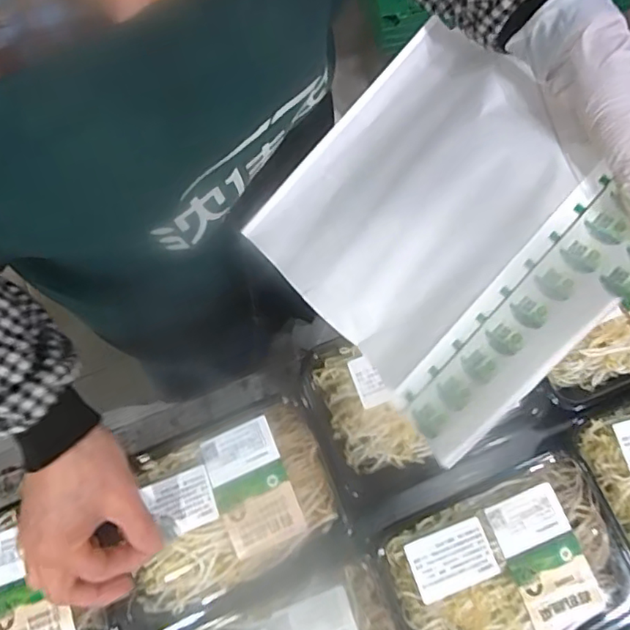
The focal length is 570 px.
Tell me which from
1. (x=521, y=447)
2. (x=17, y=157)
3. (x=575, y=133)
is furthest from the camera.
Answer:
(x=521, y=447)

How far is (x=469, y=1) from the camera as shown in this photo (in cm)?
33.0

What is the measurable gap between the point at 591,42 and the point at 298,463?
36.1 cm

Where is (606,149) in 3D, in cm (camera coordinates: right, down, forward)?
(15.9, -9.1, 29.4)

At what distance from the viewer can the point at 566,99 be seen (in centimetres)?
31.5

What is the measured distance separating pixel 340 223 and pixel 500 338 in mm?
136

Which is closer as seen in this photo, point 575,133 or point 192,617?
point 575,133

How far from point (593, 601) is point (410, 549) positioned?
13.6cm

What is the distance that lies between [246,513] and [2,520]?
186 millimetres

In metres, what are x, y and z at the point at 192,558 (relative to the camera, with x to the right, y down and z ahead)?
(-0.090, 0.176, 0.455)

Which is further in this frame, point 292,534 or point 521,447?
point 521,447

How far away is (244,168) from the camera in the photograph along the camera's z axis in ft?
1.024

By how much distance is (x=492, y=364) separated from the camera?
0.323m

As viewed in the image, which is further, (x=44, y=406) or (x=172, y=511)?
(x=172, y=511)

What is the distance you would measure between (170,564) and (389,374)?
9.10 inches

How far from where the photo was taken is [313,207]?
1.324ft

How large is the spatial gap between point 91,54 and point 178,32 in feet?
0.116

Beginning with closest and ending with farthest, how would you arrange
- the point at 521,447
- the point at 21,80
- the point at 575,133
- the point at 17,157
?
the point at 21,80 → the point at 17,157 → the point at 575,133 → the point at 521,447

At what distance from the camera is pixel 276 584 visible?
1.485 ft

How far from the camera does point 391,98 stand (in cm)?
39.2

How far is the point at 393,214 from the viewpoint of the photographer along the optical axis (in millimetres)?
378

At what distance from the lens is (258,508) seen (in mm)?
455

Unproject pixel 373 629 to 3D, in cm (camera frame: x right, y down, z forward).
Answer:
(4.3, 22.1, 44.6)
